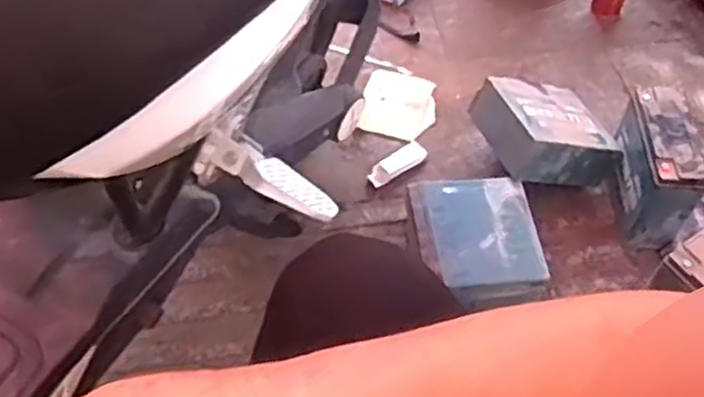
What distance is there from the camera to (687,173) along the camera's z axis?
0.98 m

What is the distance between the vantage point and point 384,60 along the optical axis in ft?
4.41

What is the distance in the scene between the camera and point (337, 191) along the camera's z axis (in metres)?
1.15

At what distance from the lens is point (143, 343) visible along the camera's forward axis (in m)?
0.98

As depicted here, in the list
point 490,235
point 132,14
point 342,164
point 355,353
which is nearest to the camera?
point 355,353

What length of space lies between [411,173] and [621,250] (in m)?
0.35

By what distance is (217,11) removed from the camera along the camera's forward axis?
1.639ft

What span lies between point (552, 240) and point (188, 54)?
29.81 inches

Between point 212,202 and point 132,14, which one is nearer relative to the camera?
point 132,14

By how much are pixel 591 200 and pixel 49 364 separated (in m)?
0.85

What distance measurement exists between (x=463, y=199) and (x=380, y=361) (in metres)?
0.74

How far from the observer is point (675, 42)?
144.7 centimetres

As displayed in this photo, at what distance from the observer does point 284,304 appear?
517 mm

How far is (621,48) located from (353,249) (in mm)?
1109

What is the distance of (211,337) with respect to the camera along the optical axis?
1.02m

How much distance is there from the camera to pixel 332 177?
1162 mm

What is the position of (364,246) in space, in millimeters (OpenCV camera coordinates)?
(9, 34, 524)

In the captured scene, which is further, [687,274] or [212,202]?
[687,274]

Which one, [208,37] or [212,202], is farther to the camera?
[212,202]

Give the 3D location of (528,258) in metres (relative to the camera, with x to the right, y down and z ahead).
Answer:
(0.243, 0.083, 0.998)

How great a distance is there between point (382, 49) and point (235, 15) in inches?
35.32

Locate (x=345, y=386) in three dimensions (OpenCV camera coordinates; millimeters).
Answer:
(-2, 82, 323)

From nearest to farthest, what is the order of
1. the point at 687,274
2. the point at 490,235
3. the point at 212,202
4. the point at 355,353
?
the point at 355,353 < the point at 212,202 < the point at 687,274 < the point at 490,235
